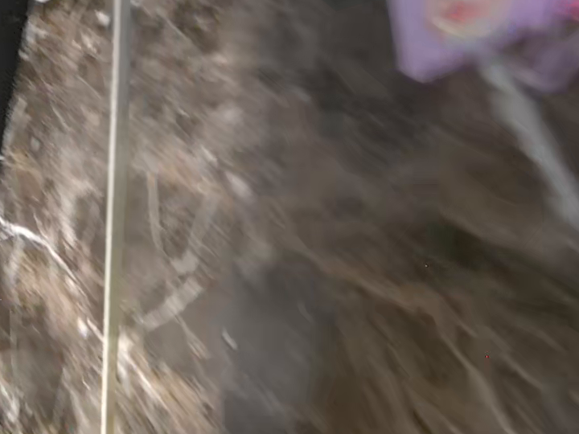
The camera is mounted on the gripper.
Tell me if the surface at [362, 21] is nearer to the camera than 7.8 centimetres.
no
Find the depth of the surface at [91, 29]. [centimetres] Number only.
29.6
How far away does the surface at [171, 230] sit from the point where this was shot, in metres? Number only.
0.230
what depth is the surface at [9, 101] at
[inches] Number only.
16.9
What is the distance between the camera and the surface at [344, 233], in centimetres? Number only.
17.4
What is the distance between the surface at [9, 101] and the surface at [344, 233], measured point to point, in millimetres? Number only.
375
